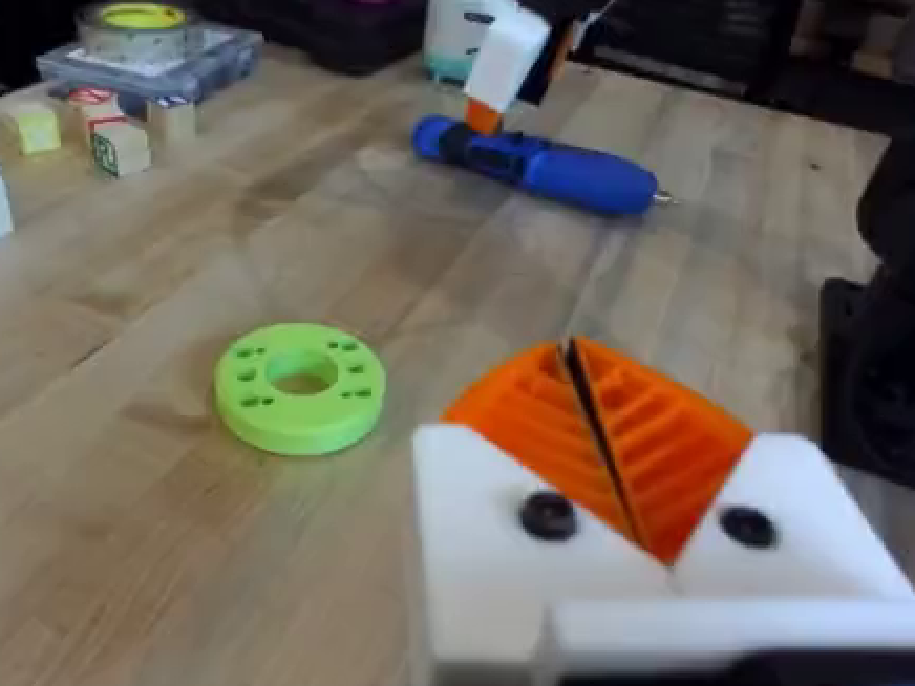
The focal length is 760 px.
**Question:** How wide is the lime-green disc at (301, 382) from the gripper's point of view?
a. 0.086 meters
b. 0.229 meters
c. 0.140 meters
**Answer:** a

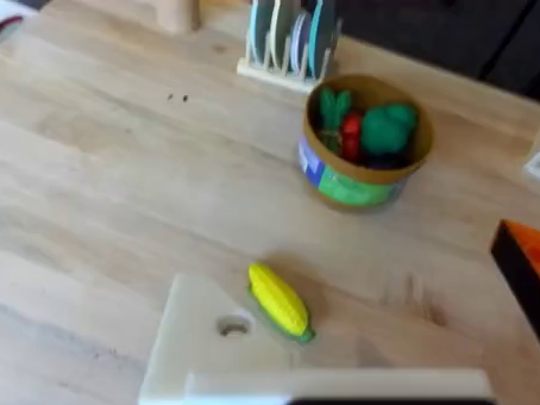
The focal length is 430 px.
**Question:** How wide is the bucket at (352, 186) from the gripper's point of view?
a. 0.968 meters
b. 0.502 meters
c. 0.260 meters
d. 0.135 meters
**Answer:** d

